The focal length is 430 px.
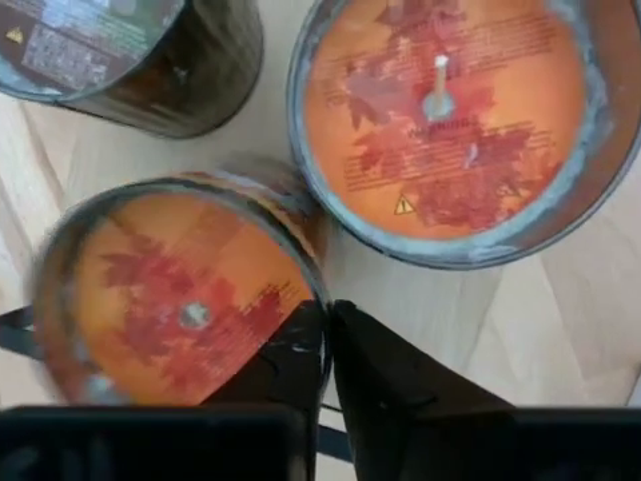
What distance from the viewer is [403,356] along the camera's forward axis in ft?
0.243

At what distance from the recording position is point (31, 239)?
0.348 m

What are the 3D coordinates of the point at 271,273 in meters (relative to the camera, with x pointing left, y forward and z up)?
(0.012, 0.102, -0.008)

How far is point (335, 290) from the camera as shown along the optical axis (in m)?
0.196

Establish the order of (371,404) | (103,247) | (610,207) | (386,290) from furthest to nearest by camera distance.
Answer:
1. (610,207)
2. (386,290)
3. (103,247)
4. (371,404)

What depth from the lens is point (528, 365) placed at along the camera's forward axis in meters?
0.346

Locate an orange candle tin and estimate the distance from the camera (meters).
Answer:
(172, 314), 0.104 meters

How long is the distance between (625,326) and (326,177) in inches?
13.29

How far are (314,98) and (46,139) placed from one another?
0.334 metres

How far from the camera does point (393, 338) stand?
82 millimetres

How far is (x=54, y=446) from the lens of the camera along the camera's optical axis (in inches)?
1.30

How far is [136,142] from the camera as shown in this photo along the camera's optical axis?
0.203 metres

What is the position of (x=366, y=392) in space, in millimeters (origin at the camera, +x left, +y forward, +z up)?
(-8, 74, -26)

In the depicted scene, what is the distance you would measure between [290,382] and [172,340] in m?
0.052

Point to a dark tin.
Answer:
[92,48]

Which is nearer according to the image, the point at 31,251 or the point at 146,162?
the point at 146,162

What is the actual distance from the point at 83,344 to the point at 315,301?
0.201ft

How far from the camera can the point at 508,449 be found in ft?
0.118

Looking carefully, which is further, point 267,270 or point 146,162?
point 146,162
